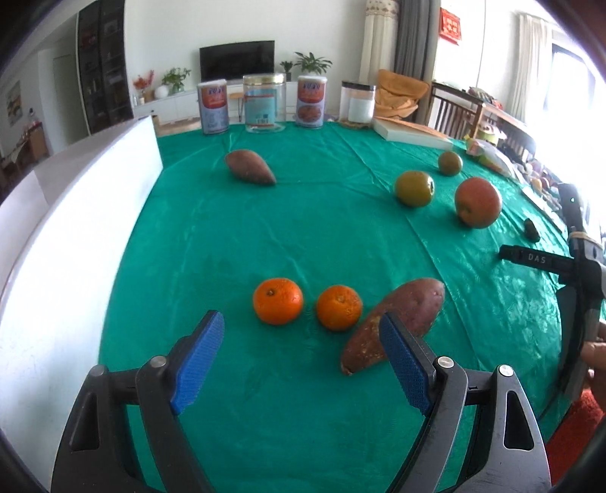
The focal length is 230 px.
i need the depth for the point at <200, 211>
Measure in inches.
It's roughly 9.7 in from the lens.

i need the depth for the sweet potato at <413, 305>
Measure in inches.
It's roughly 5.2 in from the lens.

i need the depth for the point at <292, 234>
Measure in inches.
It's roughly 8.9 in from the lens.

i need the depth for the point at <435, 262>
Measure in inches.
It's roughly 8.2 in from the lens.

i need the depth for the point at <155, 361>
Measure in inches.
It's roughly 2.6 in from the lens.

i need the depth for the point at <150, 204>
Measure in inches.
It's roughly 10.1 in from the lens.

